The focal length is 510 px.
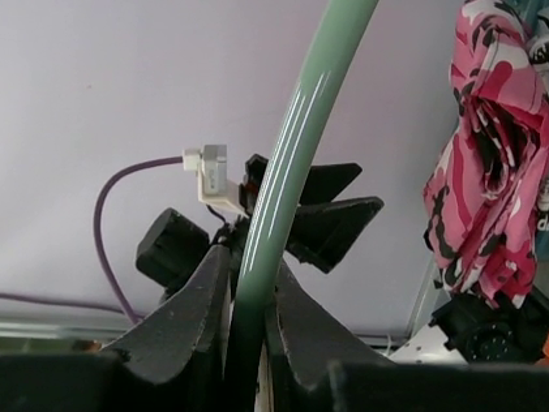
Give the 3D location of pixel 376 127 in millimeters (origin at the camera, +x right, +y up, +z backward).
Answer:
(166, 130, -839)

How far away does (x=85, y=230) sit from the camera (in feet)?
2.765

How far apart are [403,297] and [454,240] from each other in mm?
345

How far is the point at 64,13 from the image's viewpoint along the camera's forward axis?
0.688m

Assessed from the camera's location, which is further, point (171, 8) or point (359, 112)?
point (359, 112)

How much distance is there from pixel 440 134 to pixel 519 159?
30.8 cm

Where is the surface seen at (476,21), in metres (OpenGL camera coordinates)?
(0.238, 0.218, -0.596)

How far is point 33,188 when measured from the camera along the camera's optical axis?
0.797 meters

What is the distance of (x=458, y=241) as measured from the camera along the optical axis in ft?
2.226

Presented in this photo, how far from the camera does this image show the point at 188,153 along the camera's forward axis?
50.8 cm

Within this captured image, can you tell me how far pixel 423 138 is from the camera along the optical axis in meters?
0.862

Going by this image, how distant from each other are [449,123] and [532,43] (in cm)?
31.8

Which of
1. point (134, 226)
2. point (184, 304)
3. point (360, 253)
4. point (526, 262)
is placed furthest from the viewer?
point (360, 253)

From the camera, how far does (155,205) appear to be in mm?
844

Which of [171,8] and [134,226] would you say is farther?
[134,226]

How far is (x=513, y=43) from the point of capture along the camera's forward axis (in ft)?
1.709

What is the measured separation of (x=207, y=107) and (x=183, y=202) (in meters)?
0.169

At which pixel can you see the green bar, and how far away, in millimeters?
[300, 116], 88 millimeters
